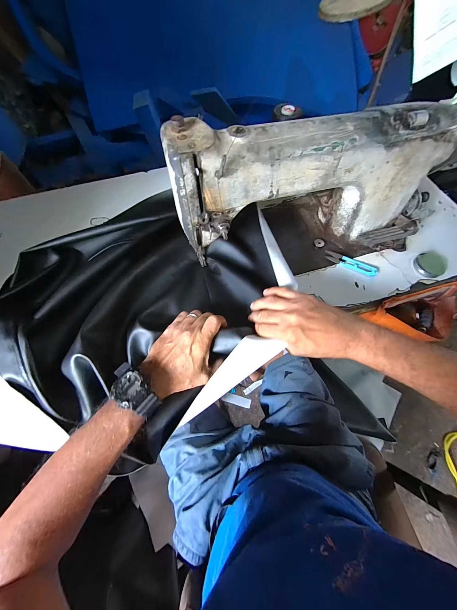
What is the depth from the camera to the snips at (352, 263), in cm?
45.4
